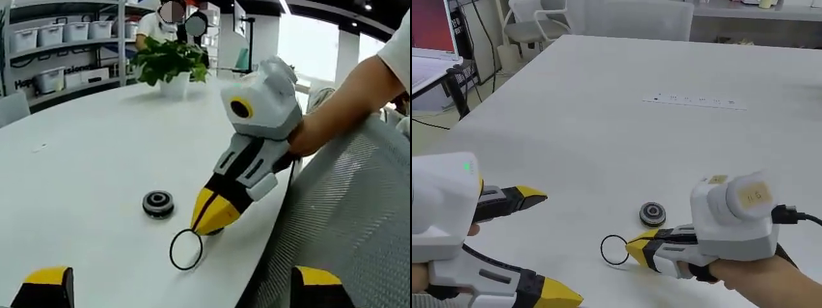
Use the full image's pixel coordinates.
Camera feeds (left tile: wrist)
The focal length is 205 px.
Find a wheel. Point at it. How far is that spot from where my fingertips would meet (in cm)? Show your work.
Where the fingertips would meet: at (197, 273), depth ~ 11.6 cm
Wheel: at (157, 203), depth ~ 27.0 cm
Ahead = object depth - fingertip depth = 27.0 - 11.6 = 15.4 cm
Right of the fingertips ~ -4.8 cm
Down from the fingertips ~ -2.5 cm
Distance = sqrt(ahead**2 + right**2 + down**2) = sqrt(15.4**2 + (-4.8)**2 + (-2.5)**2) = 16.3 cm
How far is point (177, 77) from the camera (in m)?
0.85
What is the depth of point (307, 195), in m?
0.28
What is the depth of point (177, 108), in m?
0.75
